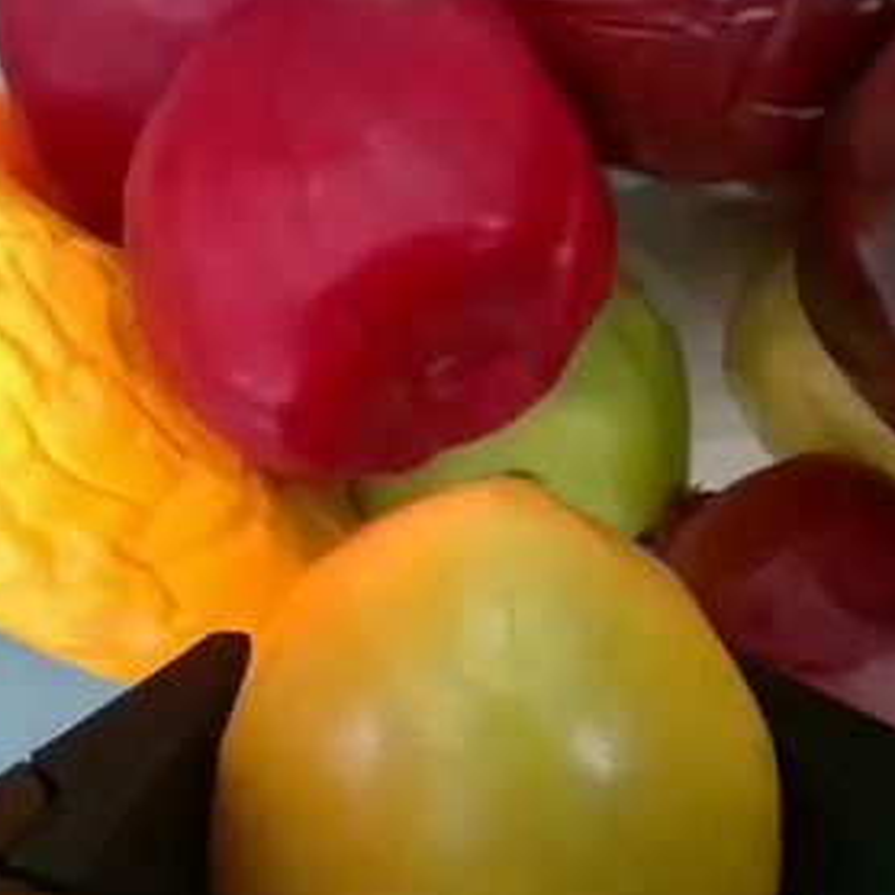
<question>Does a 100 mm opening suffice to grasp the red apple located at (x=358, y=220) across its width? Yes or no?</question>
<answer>yes</answer>
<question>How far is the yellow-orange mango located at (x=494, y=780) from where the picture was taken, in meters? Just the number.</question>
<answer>0.070</answer>
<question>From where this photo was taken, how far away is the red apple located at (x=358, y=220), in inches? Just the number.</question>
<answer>4.5</answer>
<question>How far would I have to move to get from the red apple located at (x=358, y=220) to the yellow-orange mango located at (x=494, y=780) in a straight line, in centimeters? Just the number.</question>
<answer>6.8</answer>
